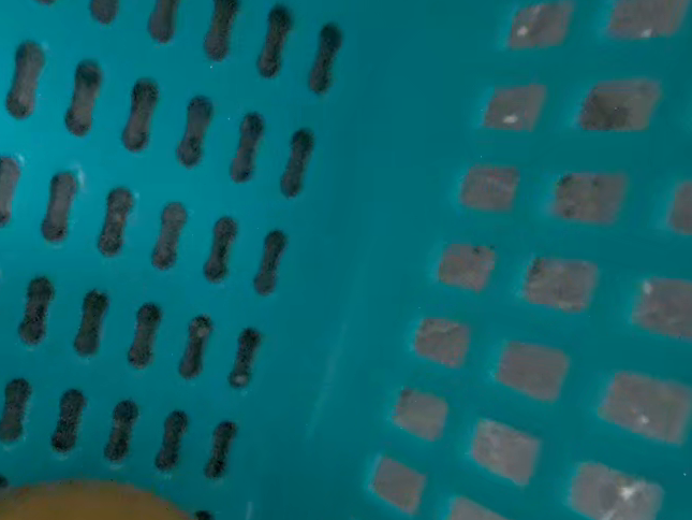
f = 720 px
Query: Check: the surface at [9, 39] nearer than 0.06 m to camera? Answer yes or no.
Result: No
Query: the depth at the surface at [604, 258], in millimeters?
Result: The surface at [604, 258] sits about 106 mm away.
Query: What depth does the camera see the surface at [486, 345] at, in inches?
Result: Maybe 4.5 in.
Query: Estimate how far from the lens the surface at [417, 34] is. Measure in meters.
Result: Somewhere near 0.124 m.
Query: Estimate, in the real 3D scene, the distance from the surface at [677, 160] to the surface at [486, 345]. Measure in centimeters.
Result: Around 3.0 cm, point to point.
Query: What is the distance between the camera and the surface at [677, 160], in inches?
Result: Close to 4.0 in.
